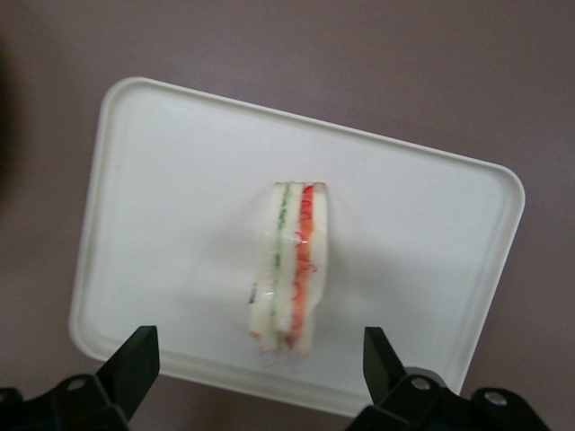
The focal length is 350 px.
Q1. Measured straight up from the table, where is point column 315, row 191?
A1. 1.6 centimetres

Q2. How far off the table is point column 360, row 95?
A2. 0.0 centimetres

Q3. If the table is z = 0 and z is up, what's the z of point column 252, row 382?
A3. 0.0 centimetres

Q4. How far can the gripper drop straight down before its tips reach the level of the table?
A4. 16.5 centimetres

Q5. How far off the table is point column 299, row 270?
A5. 7.0 centimetres

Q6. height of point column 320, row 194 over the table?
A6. 1.8 centimetres

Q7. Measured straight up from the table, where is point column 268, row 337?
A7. 9.4 centimetres

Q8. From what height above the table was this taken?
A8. 31.8 centimetres

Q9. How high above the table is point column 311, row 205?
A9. 3.0 centimetres

